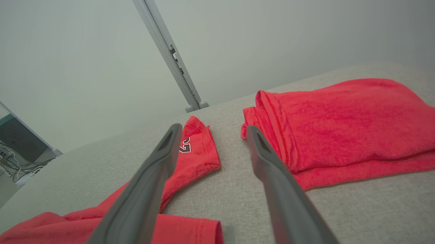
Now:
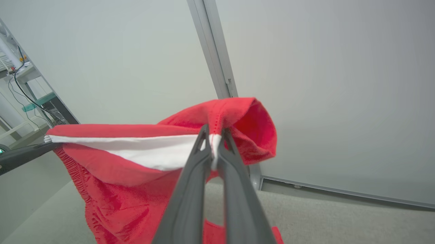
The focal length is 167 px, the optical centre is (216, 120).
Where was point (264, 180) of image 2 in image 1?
hidden
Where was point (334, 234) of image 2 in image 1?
[252, 98]
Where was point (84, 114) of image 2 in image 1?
[38, 127]
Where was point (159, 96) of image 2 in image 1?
[115, 78]
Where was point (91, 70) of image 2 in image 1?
[42, 71]
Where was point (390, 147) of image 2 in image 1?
[294, 69]
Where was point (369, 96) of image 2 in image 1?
[266, 32]
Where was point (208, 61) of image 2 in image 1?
[151, 33]
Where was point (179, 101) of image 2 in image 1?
[135, 78]
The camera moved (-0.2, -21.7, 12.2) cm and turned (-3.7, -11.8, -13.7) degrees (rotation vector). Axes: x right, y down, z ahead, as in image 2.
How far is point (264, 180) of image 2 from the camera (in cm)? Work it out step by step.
Same point in image 1: hidden, so can't triangulate
Depth: about 70.8 cm
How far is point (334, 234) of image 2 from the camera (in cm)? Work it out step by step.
Same point in image 1: (252, 98)
Lens distortion: too large to triangulate
Depth: about 23.9 cm
